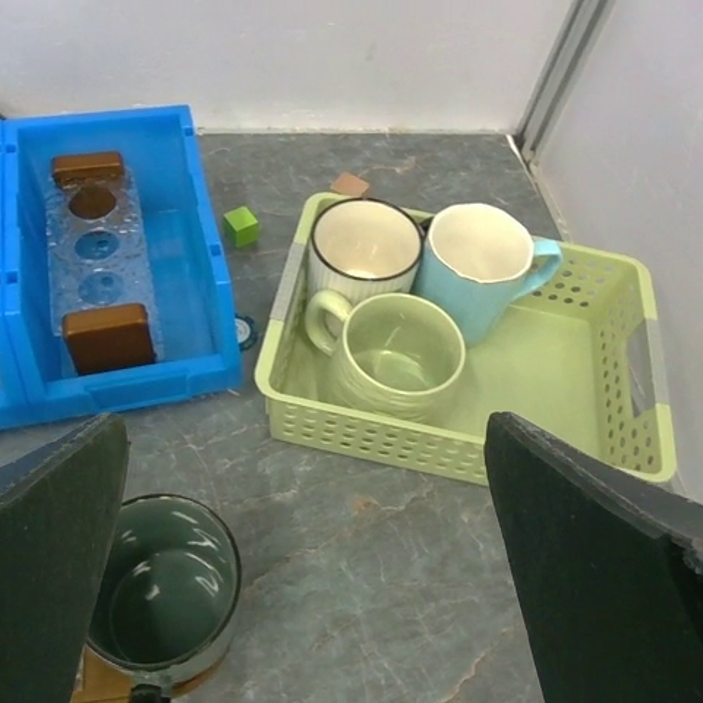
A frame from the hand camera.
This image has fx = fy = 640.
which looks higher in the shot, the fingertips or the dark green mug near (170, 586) The fingertips
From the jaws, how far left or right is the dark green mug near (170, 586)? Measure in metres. 0.089 m to the left
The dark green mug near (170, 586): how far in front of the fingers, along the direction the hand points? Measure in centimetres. Approximately 5.8 cm
